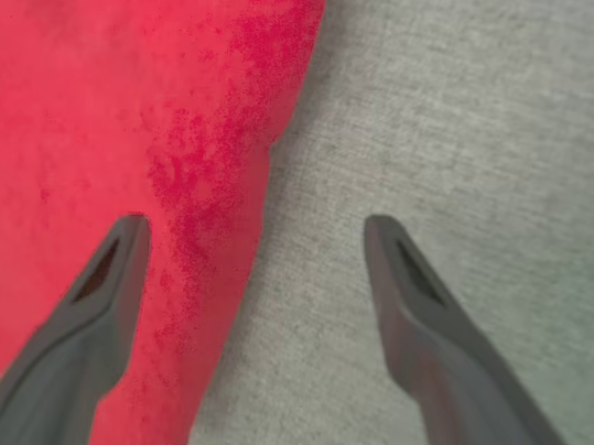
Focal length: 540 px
more remote of the garment at <74, 96> and point <72, 402>	The garment at <74, 96>.
sensor-to-point <272, 138> distance	5.4 inches.
point <17, 324> range from camera	6.5 inches.
estimated 3D distance, the garment at <74, 96> to point <245, 246>	2.5 inches.
straight-line distance point <17, 324> to point <194, 277>	2.7 inches.
real distance point <55, 444> to point <231, 132>	3.2 inches.
camera range to point <194, 277>	5.6 inches.
